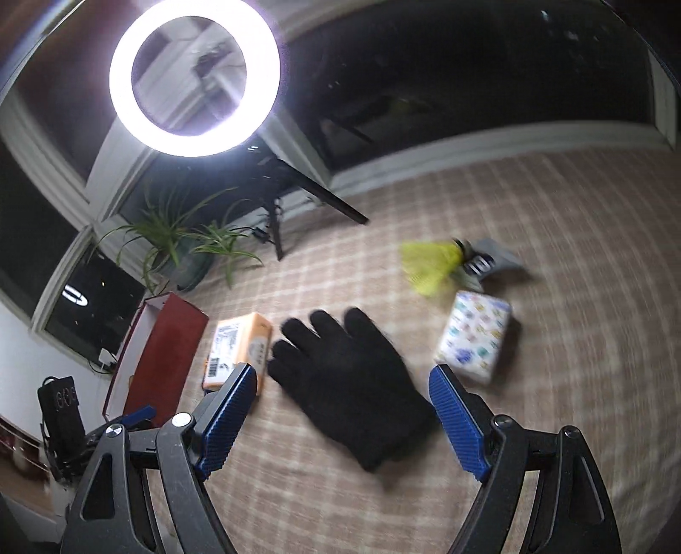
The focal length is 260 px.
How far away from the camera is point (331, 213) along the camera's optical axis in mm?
469

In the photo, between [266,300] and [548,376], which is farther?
[266,300]

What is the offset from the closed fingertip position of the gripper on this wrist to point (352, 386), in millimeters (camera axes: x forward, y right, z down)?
(111, 8, 51)

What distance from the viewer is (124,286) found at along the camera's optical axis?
28.29 inches

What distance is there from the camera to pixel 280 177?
353mm

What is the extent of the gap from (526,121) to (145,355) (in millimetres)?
796

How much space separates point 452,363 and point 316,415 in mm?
139

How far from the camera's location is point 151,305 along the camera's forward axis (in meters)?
0.514

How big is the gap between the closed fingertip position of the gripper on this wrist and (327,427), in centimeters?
13.5

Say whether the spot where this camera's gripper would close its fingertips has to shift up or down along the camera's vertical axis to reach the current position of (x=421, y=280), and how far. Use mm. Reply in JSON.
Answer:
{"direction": "up", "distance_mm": 52}

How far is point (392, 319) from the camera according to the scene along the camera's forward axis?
289mm

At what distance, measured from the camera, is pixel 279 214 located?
0.562 m

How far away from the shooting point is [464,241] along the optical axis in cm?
26.8

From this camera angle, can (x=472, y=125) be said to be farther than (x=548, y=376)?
Yes

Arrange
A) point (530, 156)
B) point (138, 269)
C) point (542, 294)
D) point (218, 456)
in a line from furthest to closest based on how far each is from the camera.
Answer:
point (138, 269)
point (530, 156)
point (542, 294)
point (218, 456)

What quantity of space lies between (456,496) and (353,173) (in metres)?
0.524

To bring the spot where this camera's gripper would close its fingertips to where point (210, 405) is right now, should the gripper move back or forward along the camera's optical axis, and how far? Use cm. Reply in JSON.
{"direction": "back", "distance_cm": 4.8}

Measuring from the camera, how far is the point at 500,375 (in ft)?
0.653

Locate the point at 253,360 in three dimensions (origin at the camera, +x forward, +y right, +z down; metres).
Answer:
(0.319, -0.115, 0.085)

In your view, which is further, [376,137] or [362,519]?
[376,137]

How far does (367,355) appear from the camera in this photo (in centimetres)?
24.9

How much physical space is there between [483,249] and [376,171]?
0.275 metres

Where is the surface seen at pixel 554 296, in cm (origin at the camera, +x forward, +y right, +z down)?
(20.4, 21.7, 0.2)

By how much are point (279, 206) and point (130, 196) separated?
1.660ft

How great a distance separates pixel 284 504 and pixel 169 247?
1.830ft

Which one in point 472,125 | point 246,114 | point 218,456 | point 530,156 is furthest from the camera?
point 472,125

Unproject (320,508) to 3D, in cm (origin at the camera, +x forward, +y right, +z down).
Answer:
(20.0, -2.2, 21.6)
